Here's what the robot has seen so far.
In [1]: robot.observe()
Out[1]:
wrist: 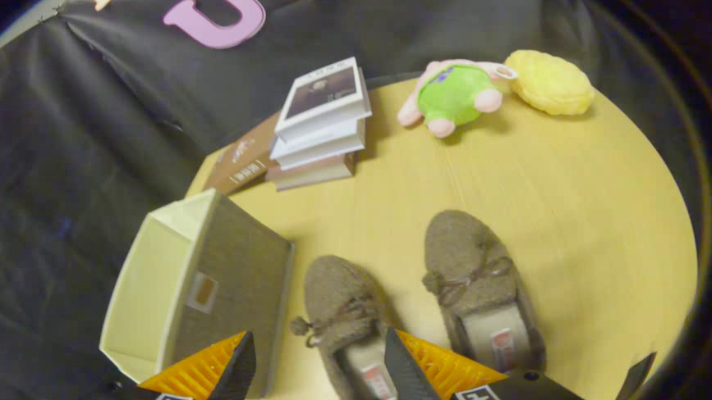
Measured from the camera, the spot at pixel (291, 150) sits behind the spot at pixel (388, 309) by 18.1 centimetres.
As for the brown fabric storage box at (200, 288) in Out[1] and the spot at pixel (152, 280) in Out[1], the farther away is the spot at pixel (152, 280) in Out[1].
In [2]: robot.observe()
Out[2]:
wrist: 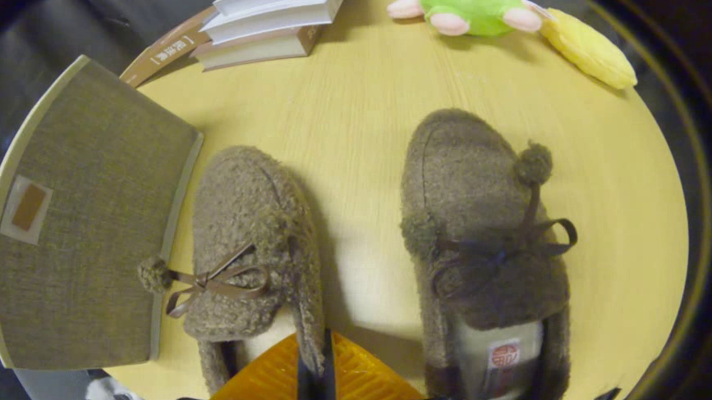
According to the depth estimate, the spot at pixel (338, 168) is 20.5 centimetres from the camera.
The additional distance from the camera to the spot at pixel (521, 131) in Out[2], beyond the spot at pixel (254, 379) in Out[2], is 12.7 centimetres.
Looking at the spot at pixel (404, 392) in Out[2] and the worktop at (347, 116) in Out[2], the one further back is the worktop at (347, 116) in Out[2].
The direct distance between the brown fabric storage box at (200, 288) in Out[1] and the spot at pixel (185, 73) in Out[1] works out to 94.6 centimetres.
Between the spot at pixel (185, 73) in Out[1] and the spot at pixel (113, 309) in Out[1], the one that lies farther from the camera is the spot at pixel (185, 73) in Out[1].
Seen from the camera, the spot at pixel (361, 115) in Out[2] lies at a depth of 22.7 centimetres.
